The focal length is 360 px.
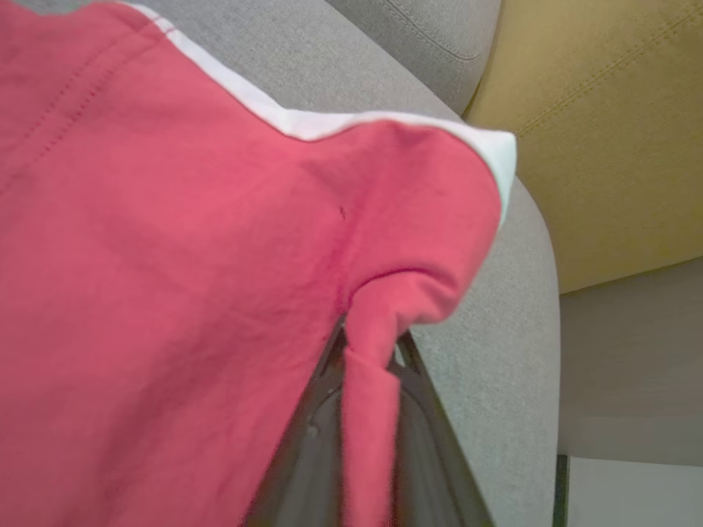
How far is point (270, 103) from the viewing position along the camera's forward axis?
18.4 centimetres

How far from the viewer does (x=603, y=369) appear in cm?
46.7

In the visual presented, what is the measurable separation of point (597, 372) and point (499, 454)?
1.250 ft

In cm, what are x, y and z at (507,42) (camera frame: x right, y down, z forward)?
(19.1, -27.2, 45.2)

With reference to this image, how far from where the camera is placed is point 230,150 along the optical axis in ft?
0.544

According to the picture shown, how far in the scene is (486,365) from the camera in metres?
0.209

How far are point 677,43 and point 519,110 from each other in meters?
0.137

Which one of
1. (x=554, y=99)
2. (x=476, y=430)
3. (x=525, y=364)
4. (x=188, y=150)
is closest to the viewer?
(x=188, y=150)

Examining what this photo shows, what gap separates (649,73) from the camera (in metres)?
0.291

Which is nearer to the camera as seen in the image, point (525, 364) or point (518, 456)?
point (518, 456)

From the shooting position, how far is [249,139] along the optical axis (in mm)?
171

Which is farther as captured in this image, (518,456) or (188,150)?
(518,456)

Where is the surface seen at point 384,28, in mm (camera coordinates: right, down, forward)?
(32, -224, 358)

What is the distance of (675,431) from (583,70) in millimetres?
426

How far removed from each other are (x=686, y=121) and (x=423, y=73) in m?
0.239

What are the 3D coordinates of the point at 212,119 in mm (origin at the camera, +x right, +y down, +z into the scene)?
(-62, -64, 168)

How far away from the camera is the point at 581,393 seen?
18.68 inches

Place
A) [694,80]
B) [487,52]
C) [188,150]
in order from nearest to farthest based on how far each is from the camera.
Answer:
[188,150] → [694,80] → [487,52]

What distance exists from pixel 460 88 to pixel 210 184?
1.152 feet

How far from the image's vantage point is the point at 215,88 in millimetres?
175

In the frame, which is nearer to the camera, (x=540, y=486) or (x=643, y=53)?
(x=540, y=486)

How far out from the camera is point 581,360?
494 mm

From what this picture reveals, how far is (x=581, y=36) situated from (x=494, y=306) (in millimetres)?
298
